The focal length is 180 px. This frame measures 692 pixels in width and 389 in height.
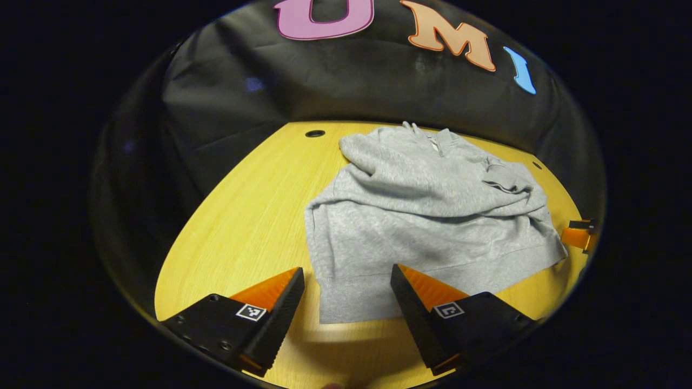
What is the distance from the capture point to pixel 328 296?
13.1 cm

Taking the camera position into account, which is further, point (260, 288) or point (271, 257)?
point (271, 257)

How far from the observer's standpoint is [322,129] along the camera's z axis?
0.458 metres

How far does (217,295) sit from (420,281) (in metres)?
0.137

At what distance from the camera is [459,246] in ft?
0.498

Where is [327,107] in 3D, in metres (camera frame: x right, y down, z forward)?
(-0.055, -0.318, 0.471)

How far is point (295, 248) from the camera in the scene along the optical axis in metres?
0.179

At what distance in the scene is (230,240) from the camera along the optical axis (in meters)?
0.182

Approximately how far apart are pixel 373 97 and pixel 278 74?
0.986ft

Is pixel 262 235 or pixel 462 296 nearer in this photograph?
pixel 462 296

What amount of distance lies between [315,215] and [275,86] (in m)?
0.485

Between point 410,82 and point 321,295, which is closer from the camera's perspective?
point 321,295

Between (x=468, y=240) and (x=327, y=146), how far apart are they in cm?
33.6

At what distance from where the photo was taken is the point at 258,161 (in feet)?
1.091

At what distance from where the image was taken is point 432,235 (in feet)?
0.557

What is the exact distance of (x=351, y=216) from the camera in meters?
0.203

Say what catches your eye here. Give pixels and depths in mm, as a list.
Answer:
- yellow wooden table [243,216]: 214 mm
- grey zip-neck sweatshirt [427,216]: 193 mm

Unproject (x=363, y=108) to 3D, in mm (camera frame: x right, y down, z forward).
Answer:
(54, -313, 470)
